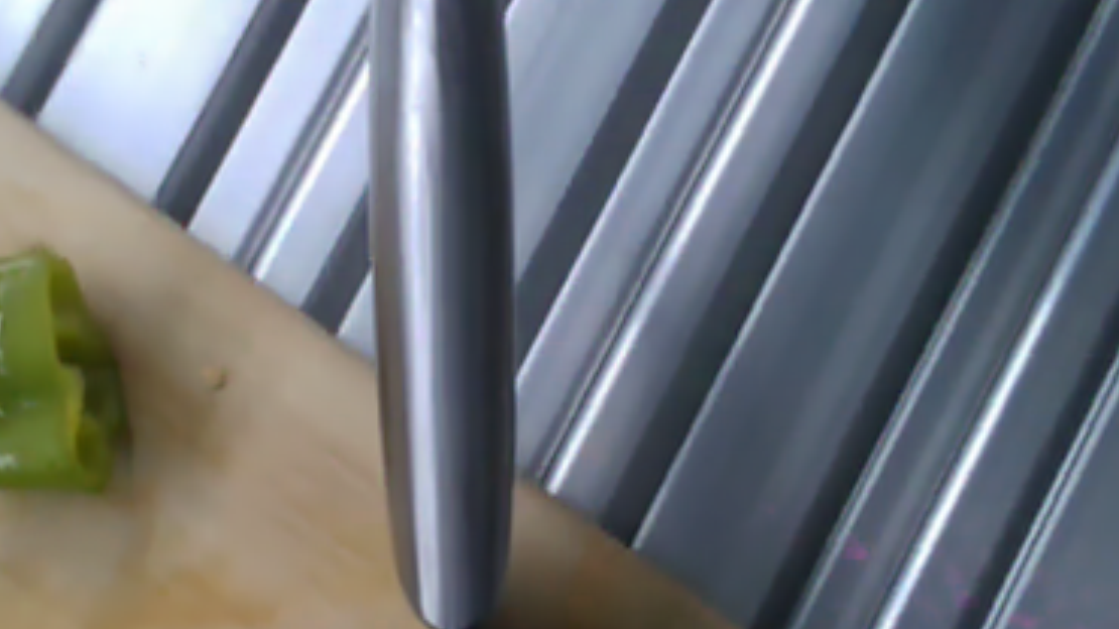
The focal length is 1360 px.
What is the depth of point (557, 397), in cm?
30.0
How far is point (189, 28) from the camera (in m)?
0.30
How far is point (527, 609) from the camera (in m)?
0.28
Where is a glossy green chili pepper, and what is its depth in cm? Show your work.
Location: (19, 364)
Opposite edges: (13, 260), (29, 489)
Size in the image = √((29 - 13)² + (489 - 260)²) = 230 px
Actual size ≈ 4.3 cm
Distance = focal length · actual size / size in the image = 1360 · 4.3 / 230 = 25.4 cm
